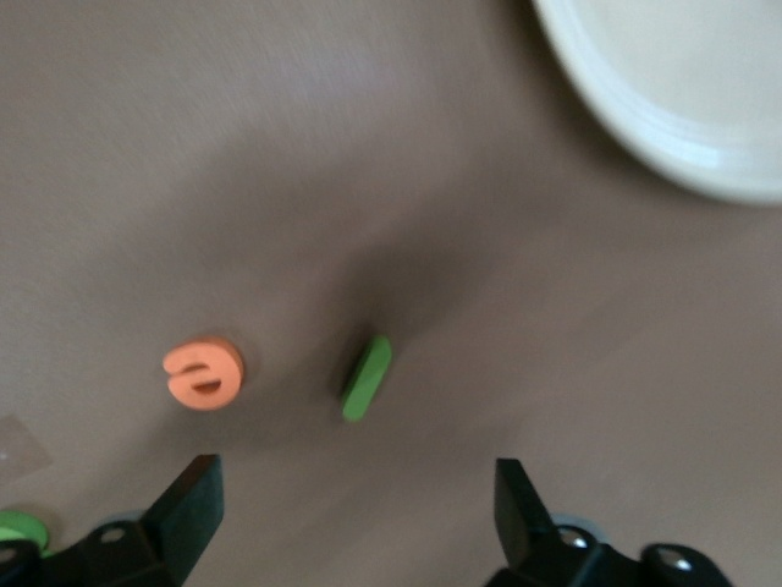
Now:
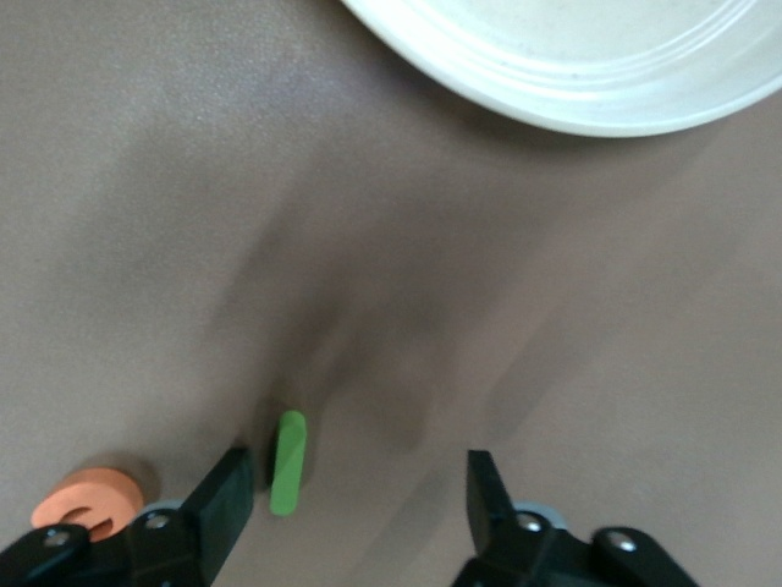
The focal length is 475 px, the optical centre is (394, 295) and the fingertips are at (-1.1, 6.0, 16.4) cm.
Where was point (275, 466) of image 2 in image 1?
[356, 380]
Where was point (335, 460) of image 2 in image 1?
[401, 389]
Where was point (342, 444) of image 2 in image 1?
[414, 381]
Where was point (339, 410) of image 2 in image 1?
[418, 350]
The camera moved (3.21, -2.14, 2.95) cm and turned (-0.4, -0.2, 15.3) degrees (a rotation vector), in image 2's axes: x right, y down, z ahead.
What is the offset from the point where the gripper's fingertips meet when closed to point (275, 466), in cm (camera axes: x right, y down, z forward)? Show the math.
Match in image 1: (356, 380)
Lens distortion: small
Corrected for the turn = (356, 380) rotated by (0.4, 0.2, -15.3) degrees = (381, 383)
Parallax in x = 381 - 275 = 106 px
Pixels from centre = 381 - 394 = -13 px
Depth = (focal length · move right - pixels from centre · move ahead) / parallax = (475 · 3.21 - (-13) · 2.95) / 106 = (1524.75 - (-38.35)) / 106 = 1563.1 / 106 = 14.7 cm
Right of the camera = (x - centre x) · depth / focal length = (275 - 394) · 14.7 / 475 = -3.7 cm
Down from the camera = (y - centre y) · depth / focal length = (466 - 295) · 14.7 / 475 = 5.3 cm
Offset = (right, down, depth) - fingertips = (-3.7, 5.3, 14.7) - (-1.1, 6.0, 16.4) = (-2.6, -0.7, -1.7) cm
If I closed now, would that point be between the fingertips? maybe
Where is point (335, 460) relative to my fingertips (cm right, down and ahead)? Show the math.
Match in image 1: (401, 389)
Lens distortion: small
Corrected for the turn = (401, 389) rotated by (0.4, 0.2, -15.3) degrees = (427, 380)
Parallax in x = 427 - 335 = 92 px
Pixels from centre = 427 - 394 = 33 px
Depth = (focal length · move right - pixels from centre · move ahead) / parallax = (475 · 3.21 - 33 · 2.95) / 92 = (1524.75 - 97.35) / 92 = 1427.4 / 92 = 15.5 cm
Right of the camera = (x - centre x) · depth / focal length = (335 - 394) · 15.5 / 475 = -1.9 cm
Down from the camera = (y - centre y) · depth / focal length = (460 - 295) · 15.5 / 475 = 5.4 cm
Offset = (right, down, depth) - fingertips = (-1.9, 5.4, 15.5) - (-1.1, 6.0, 16.4) = (-0.8, -0.6, -0.9) cm
If I closed now, would that point be between the fingertips? yes
